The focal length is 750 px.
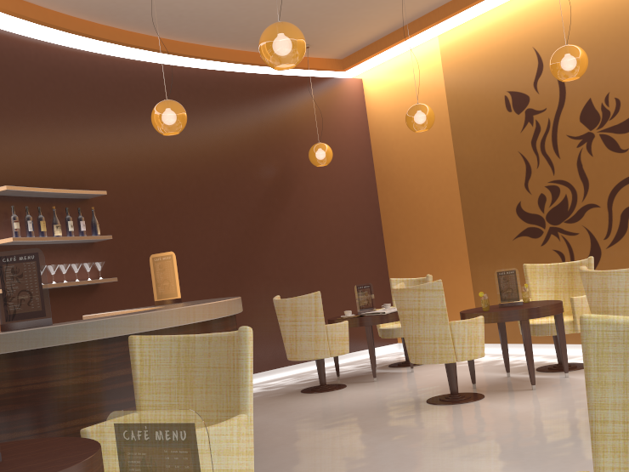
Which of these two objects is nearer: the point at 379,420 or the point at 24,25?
the point at 379,420

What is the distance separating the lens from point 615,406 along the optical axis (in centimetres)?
165

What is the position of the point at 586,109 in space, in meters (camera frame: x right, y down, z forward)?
(2.72, -1.27, 7.76)

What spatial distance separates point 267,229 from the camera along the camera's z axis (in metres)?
9.36

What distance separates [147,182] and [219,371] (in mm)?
5268

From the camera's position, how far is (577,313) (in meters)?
6.96

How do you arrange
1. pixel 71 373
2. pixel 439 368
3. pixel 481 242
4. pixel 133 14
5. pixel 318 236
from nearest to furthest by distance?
pixel 71 373, pixel 133 14, pixel 439 368, pixel 481 242, pixel 318 236

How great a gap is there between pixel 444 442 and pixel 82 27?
5.28m

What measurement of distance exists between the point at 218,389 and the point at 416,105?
514 centimetres

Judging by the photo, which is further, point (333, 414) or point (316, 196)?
point (316, 196)

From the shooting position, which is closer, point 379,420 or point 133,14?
point 379,420

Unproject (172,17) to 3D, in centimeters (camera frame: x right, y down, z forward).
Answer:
(-147, -225, 777)

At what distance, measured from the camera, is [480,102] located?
8.89m

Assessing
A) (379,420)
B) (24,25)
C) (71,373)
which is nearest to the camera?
(71,373)

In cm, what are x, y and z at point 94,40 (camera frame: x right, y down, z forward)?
(-227, -202, 774)

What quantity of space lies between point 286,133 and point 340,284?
6.89ft

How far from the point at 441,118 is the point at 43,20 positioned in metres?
4.79

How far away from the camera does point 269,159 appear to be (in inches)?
375

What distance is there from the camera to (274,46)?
4640 mm

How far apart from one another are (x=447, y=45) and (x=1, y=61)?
513cm

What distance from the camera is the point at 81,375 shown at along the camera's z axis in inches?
148

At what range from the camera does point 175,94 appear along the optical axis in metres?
8.68

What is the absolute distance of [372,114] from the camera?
10.5m
